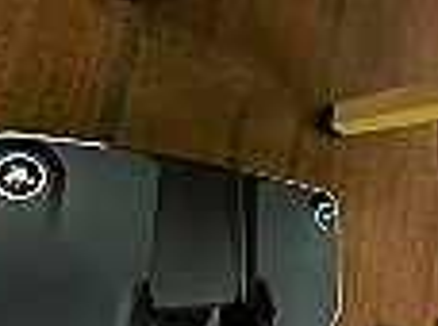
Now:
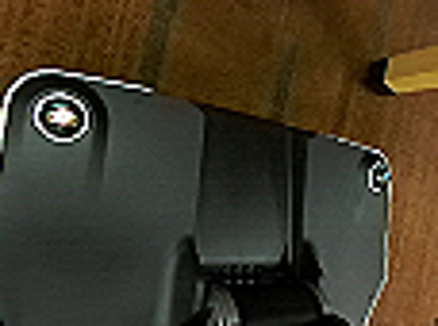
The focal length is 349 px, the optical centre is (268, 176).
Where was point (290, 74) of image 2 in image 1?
[244, 121]
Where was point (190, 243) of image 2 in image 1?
[145, 289]
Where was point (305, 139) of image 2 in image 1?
[255, 185]
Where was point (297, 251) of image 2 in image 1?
[251, 289]
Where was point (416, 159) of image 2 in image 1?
[368, 193]
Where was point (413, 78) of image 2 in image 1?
[357, 122]
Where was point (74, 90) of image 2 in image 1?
[33, 151]
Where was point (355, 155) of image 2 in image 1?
[303, 196]
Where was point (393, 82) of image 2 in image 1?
[341, 125]
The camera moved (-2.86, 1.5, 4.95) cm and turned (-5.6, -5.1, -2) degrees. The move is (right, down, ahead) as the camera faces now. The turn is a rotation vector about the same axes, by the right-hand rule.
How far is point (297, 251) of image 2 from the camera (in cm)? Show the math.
Match in image 1: (251, 289)
Lens distortion: small
With the camera's turn undone = (251, 289) rotated by (5.6, 5.1, 2) degrees = (279, 252)
Disparity in x = 279 - 297 = -18 px
Pixels from centre = 279 - 268 = 11 px
Depth = (focal length * move right - pixels from centre * move ahead) / disparity = (349 * (-2.86) - 11 * 4.95) / (-18) = (-998.14 - 54.45) / (-18) = -1052.59 / (-18) = 58.5 cm
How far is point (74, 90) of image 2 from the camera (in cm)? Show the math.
Match in image 1: (33, 151)
Lens distortion: small
With the camera's turn undone = (33, 151) rotated by (5.6, 5.1, 2) degrees = (75, 111)
Disparity in y = 111 - 90 = 21 px
Pixels from centre = 111 - 176 = -65 px
Depth = (focal length * move down - pixels from centre * move ahead) / disparity = (349 * 1.5 - (-65) * 4.95) / 21 = (523.5 - (-321.75)) / 21 = 845.25 / 21 = 40.2 cm
